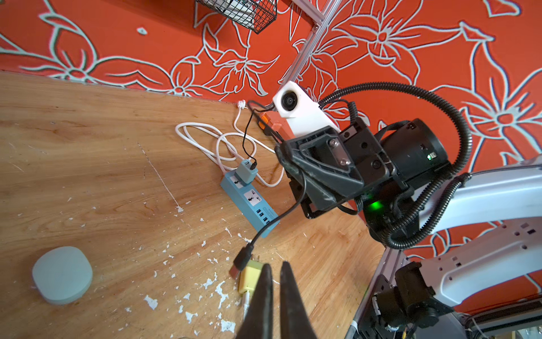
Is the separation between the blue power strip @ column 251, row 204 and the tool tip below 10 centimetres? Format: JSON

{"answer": false}

